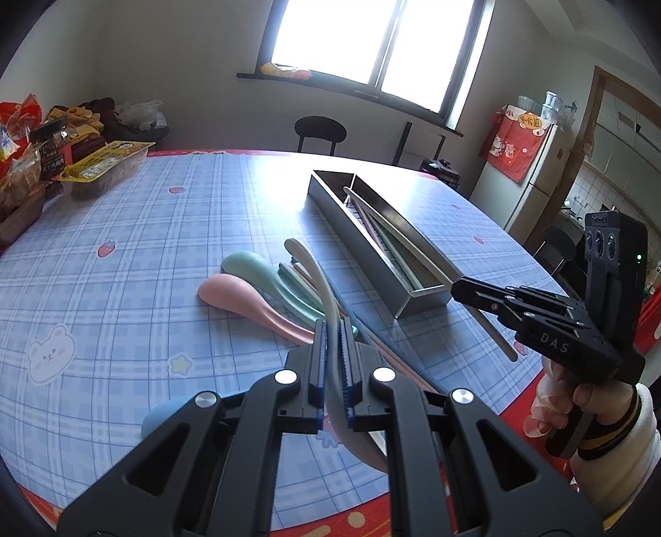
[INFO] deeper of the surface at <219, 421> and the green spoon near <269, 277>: green spoon near <269, 277>
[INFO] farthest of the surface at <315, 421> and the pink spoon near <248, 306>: pink spoon near <248, 306>
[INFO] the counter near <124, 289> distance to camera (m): 0.18
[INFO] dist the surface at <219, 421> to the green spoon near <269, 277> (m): 0.16
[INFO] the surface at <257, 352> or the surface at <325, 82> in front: surface at <257, 352>
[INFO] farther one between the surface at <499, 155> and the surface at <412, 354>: surface at <499, 155>
